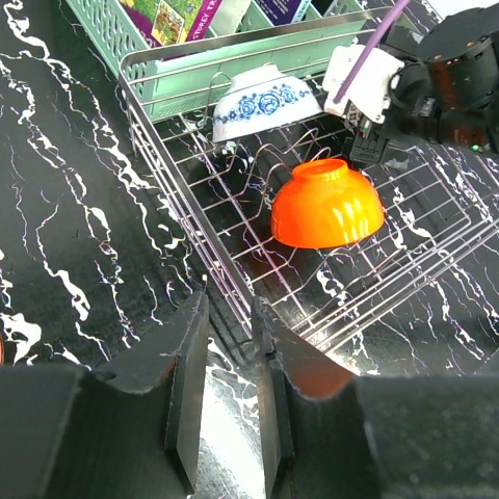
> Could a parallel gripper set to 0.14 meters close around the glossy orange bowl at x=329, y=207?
Yes.
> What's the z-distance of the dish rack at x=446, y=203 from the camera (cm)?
Around 57.9 centimeters.
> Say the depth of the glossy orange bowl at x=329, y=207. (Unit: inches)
Around 14.5 inches.
